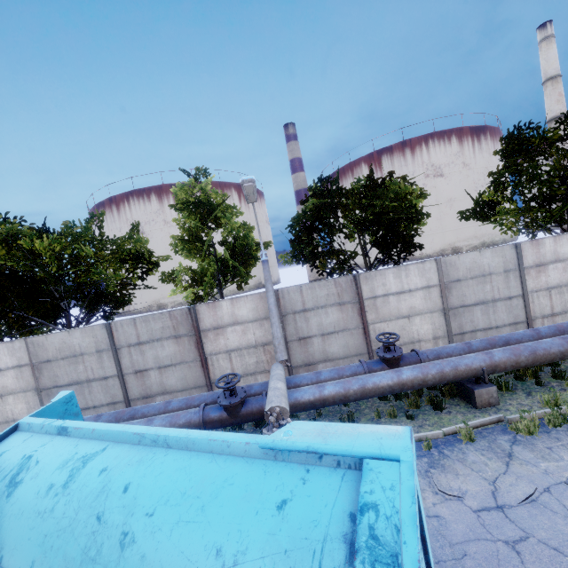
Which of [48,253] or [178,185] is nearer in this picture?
[48,253]

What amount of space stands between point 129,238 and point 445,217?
75966mm

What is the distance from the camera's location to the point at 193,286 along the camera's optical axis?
50.9ft

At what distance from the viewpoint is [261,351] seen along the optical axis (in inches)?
394

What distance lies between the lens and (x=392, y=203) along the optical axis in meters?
13.0

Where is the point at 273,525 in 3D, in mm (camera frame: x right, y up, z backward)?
(-74, -1755, -2061)

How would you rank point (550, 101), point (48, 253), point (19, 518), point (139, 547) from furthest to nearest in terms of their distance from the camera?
point (550, 101) > point (48, 253) > point (19, 518) > point (139, 547)

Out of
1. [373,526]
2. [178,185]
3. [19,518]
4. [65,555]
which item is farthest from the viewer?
[178,185]

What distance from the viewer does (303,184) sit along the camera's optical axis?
225ft

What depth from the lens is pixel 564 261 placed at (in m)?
10.1

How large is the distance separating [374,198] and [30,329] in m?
17.1

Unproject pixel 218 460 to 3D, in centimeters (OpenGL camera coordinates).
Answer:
(-63, -169, -273)

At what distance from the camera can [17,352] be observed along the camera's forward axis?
32.2 feet

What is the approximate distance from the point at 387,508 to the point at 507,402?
7494 millimetres

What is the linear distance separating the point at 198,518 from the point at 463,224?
279 ft

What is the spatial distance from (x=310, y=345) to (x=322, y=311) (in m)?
1.27

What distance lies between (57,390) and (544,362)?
14776 mm

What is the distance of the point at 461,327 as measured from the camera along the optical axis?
33.2 feet

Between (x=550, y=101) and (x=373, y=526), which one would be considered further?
(x=550, y=101)

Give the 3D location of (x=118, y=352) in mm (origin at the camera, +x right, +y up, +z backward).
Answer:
(-5701, -2369, -9781)

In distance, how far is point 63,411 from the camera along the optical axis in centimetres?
509

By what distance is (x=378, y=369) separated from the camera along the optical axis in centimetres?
800
